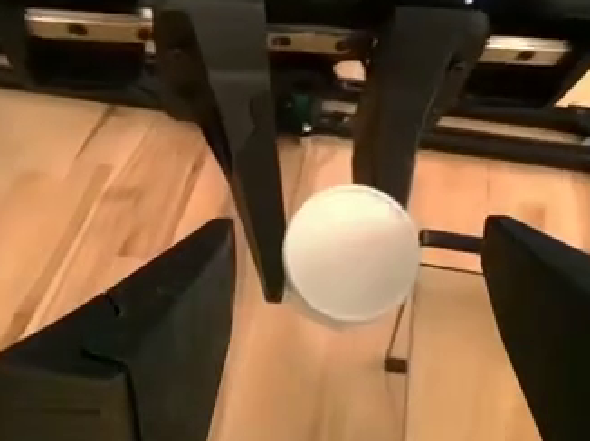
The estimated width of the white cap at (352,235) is 2.6 centimetres.
